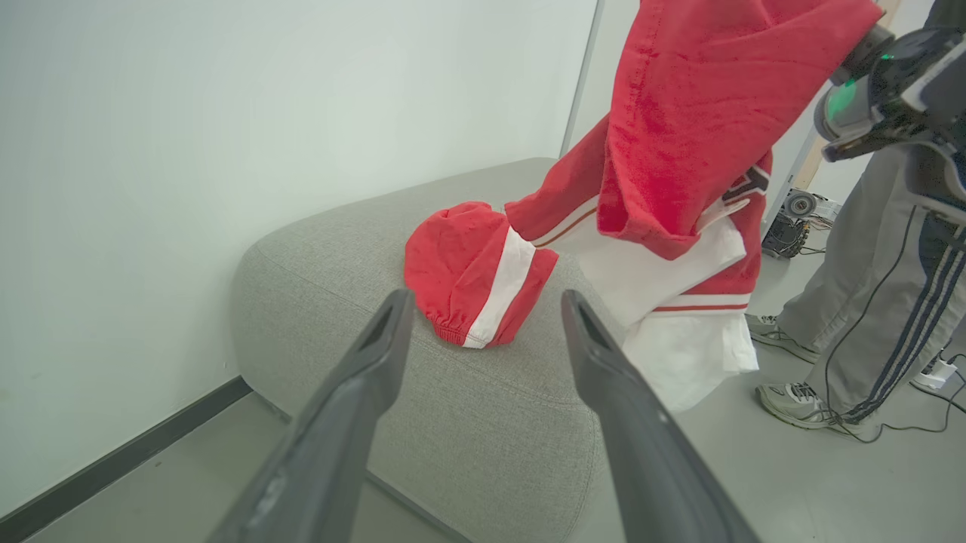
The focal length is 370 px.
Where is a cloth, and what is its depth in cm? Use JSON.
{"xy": [478, 270], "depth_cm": 41.2}
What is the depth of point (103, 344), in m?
0.433
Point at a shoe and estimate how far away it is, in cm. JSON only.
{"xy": [789, 400], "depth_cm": 83.8}
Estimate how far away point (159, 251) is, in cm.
45.6
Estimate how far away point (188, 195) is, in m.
0.462
